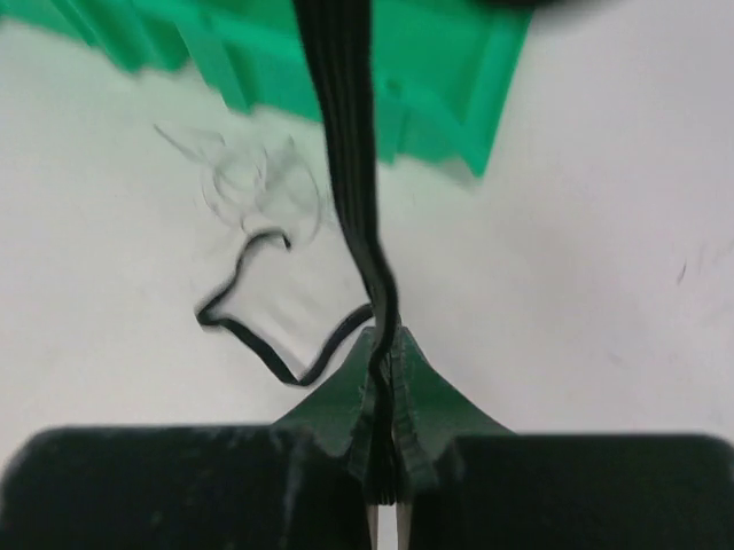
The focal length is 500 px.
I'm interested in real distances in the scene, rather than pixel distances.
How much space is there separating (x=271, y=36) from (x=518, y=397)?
0.22 meters

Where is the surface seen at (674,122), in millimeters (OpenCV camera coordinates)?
(198, -98, 307)

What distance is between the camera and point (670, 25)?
0.32 metres

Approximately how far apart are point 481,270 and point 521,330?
4.1 cm

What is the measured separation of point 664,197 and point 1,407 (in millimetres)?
393

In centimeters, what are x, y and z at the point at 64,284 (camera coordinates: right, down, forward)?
(-16.5, 0.5, 27.7)

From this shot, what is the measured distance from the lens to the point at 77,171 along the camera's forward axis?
290 millimetres

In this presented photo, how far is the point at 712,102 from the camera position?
1.020 feet

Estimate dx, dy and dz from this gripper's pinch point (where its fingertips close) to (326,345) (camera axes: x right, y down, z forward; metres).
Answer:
(-0.028, 0.020, 0.125)

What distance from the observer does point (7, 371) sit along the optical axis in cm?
26.7

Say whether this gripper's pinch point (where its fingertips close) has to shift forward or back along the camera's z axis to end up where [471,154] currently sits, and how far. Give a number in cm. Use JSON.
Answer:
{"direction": "forward", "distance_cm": 10.6}

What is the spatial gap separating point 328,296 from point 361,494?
233 millimetres

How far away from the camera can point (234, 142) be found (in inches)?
11.64

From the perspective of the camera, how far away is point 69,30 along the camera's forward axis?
0.29 meters

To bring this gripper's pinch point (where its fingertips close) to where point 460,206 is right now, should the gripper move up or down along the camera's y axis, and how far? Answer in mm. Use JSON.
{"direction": "up", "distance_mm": 59}

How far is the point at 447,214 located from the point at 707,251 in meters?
0.16

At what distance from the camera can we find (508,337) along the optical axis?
27.7 centimetres

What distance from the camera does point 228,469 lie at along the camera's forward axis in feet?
0.11

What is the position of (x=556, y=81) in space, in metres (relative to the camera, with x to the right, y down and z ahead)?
(0.121, -0.123, 0.310)

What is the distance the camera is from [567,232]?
290 millimetres

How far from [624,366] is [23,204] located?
0.35 meters

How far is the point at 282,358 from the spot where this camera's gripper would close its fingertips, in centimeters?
13.6

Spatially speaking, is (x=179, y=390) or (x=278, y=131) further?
(x=278, y=131)

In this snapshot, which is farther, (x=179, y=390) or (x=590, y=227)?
(x=590, y=227)
